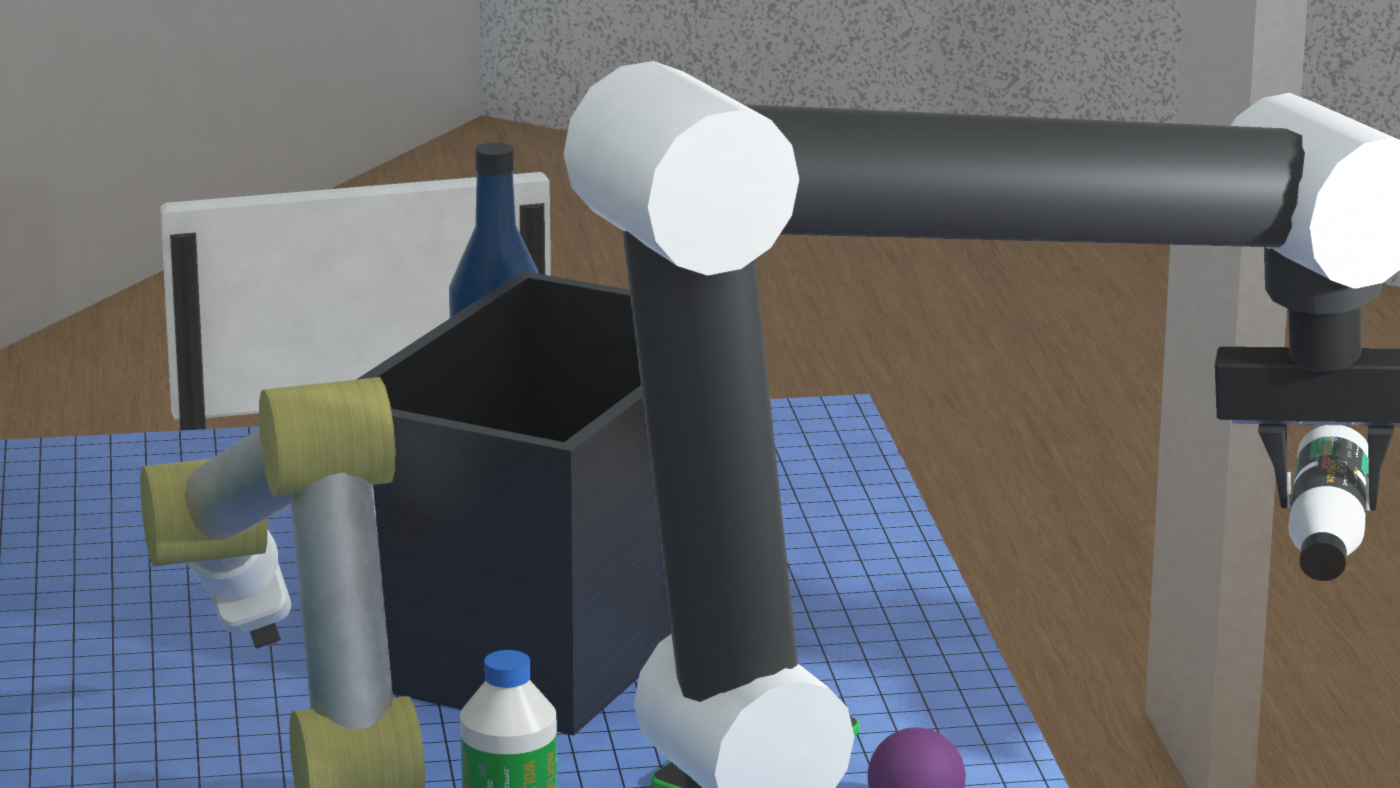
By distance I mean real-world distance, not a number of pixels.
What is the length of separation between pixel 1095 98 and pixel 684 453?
13.985 ft

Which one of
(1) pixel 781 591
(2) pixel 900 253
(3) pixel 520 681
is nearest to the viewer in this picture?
(1) pixel 781 591

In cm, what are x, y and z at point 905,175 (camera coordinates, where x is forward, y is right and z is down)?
(219.7, 12.0, -12.7)

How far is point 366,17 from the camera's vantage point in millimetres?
6647

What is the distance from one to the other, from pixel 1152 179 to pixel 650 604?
0.639 metres

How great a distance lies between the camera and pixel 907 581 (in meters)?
2.920

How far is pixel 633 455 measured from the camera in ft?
8.822

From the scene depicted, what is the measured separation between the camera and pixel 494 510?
2.641 m

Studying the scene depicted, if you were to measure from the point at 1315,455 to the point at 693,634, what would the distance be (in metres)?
0.498

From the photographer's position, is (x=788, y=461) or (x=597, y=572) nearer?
(x=597, y=572)

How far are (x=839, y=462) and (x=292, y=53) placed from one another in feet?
11.457

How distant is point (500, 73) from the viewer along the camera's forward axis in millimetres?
6993

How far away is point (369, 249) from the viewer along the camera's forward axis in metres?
4.069

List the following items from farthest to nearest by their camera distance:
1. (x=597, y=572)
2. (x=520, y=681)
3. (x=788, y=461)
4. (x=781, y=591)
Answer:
(x=788, y=461), (x=597, y=572), (x=520, y=681), (x=781, y=591)

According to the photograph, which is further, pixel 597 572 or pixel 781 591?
pixel 597 572

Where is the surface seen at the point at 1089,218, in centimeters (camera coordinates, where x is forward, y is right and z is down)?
(226.8, 23.5, -10.6)

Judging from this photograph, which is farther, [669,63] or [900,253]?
[669,63]

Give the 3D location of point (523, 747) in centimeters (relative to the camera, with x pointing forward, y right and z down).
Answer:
(248.3, -11.6, 23.3)

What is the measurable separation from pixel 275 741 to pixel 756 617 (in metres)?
0.540

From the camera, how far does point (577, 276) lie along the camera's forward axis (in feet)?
20.489

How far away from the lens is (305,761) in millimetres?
2312

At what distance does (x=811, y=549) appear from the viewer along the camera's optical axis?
297.5 cm

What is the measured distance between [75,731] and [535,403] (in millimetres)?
475
